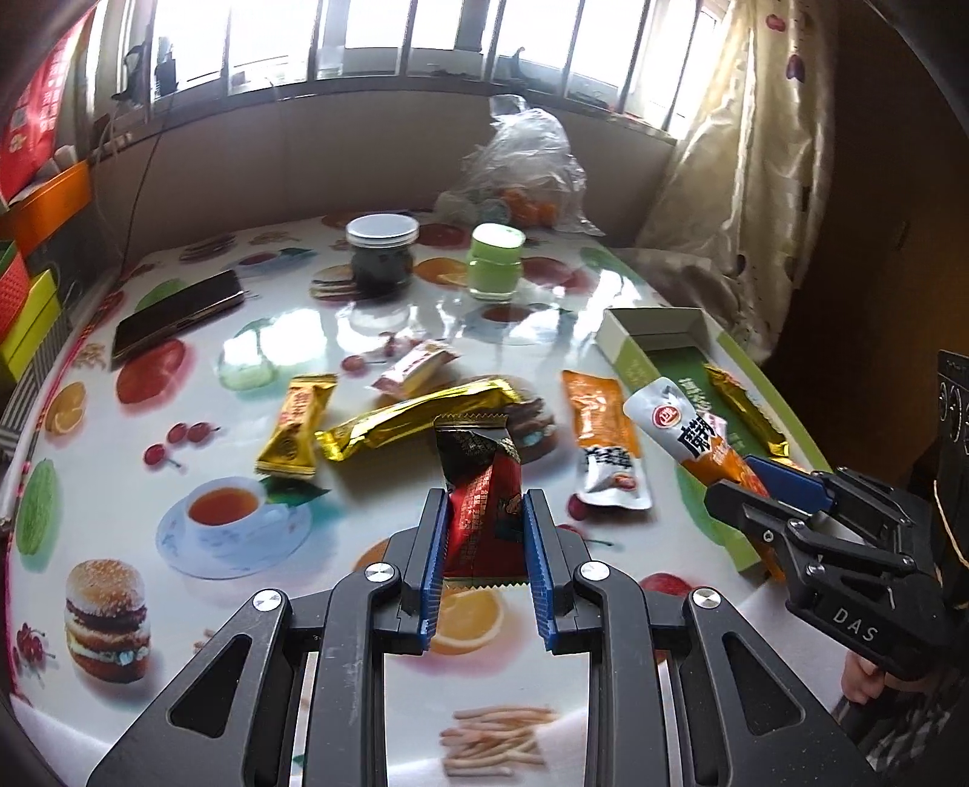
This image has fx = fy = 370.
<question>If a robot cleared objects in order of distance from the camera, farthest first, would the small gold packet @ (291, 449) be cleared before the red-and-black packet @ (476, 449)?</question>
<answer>yes</answer>
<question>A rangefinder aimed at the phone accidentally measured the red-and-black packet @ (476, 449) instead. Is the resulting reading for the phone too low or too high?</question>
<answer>too low</answer>
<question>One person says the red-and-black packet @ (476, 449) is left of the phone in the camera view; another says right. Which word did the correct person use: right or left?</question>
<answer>right</answer>
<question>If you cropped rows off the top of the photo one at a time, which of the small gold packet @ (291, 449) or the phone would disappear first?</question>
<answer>the phone</answer>
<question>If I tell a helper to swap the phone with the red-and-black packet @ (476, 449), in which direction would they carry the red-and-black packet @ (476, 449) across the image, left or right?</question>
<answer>left</answer>
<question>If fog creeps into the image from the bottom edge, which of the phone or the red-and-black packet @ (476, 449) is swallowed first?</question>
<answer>the red-and-black packet</answer>
